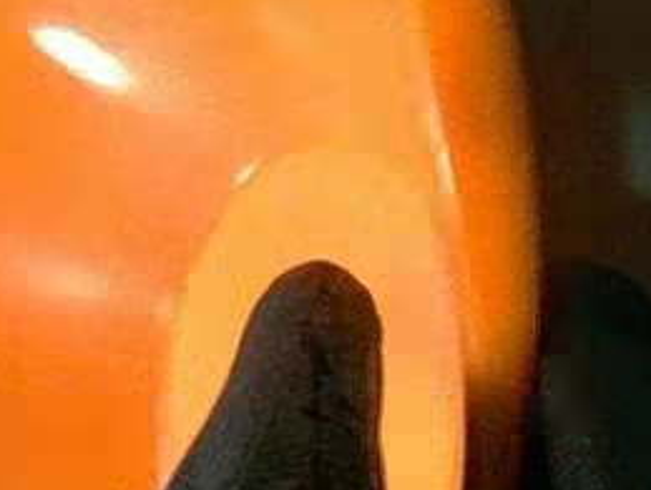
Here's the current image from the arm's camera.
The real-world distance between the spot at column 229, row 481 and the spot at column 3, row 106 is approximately 15 centimetres.
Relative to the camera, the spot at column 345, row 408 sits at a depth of 8 centimetres.
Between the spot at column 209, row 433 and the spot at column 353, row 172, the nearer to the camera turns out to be the spot at column 209, row 433.
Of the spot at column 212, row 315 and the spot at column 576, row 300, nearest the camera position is the spot at column 576, row 300.
